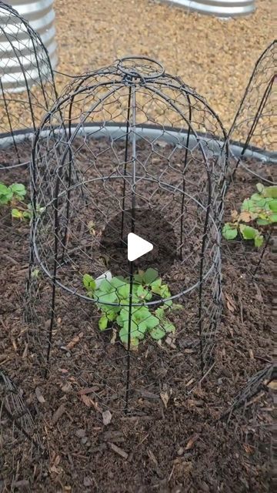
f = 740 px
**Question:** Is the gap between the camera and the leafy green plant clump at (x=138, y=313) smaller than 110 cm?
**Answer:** yep

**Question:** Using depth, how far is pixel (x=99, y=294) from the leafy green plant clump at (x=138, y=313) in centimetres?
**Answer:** 5.6

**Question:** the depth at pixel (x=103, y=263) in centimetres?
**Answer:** 100.4

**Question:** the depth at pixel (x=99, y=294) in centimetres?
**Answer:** 89.7

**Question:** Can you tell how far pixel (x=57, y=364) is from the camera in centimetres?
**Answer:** 91.2

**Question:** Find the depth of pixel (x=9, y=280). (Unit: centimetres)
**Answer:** 99.8

